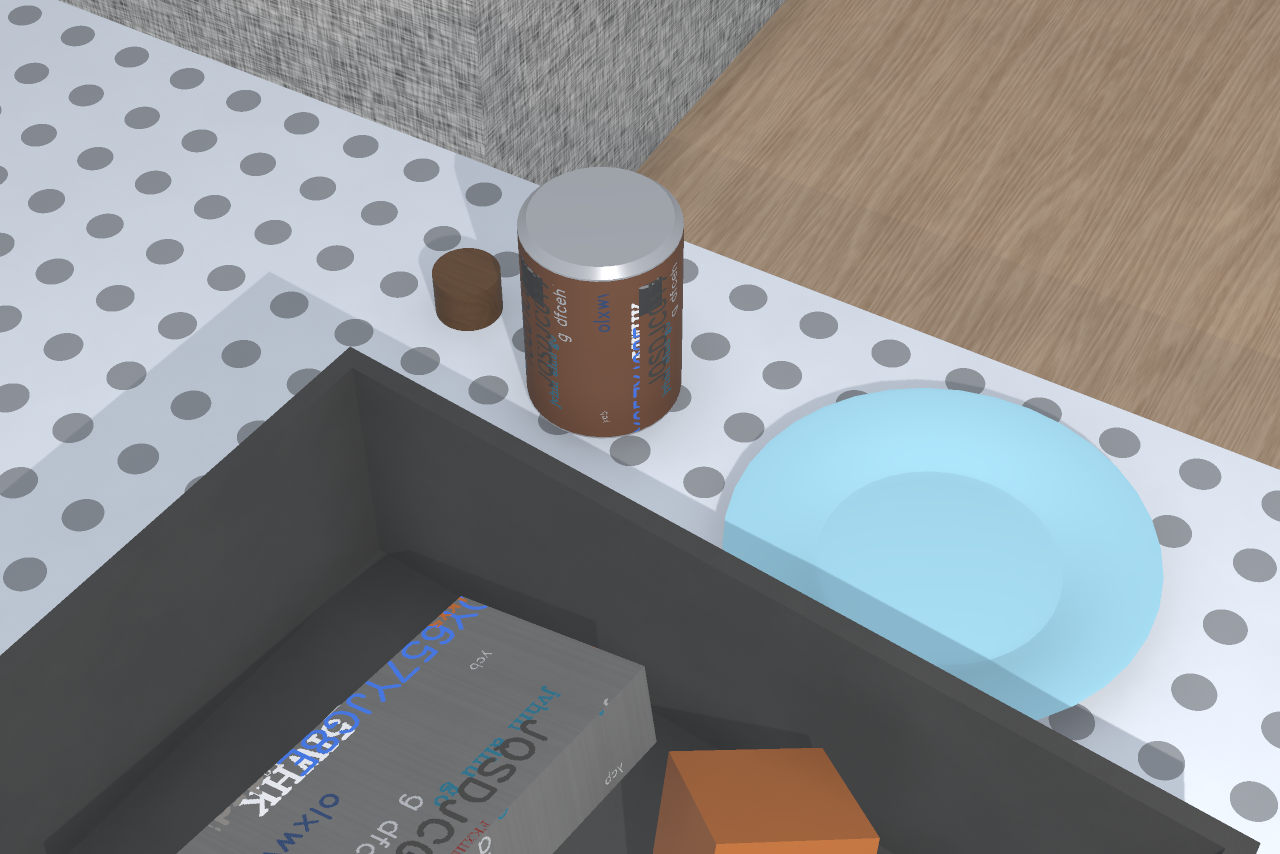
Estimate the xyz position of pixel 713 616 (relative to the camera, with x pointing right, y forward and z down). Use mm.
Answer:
(28, 792, 72)

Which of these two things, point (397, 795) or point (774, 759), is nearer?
point (397, 795)

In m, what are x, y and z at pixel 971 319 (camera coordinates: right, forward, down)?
(0.303, 1.893, -0.098)

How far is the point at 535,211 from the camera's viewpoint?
0.918 metres

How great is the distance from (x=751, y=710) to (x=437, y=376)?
26.9 cm

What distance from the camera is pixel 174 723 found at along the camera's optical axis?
84.6 cm

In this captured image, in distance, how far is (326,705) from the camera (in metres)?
0.870

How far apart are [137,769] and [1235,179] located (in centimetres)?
146.9

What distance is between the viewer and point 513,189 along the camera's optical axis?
3.590 ft

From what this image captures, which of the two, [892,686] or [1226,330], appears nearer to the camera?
[892,686]

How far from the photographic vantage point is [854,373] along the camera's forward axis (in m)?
1.003

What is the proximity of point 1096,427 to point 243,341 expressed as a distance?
414 millimetres

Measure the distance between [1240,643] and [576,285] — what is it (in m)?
0.325

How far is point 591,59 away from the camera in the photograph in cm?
184.2

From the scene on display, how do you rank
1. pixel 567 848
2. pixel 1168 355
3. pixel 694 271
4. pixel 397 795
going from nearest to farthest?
pixel 397 795 < pixel 567 848 < pixel 694 271 < pixel 1168 355

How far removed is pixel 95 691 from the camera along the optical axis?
78.9cm

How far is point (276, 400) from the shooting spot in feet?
3.255

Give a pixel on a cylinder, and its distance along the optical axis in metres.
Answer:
(467, 289), 1.008 metres

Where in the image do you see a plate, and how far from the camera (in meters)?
(959, 539), 0.928 meters
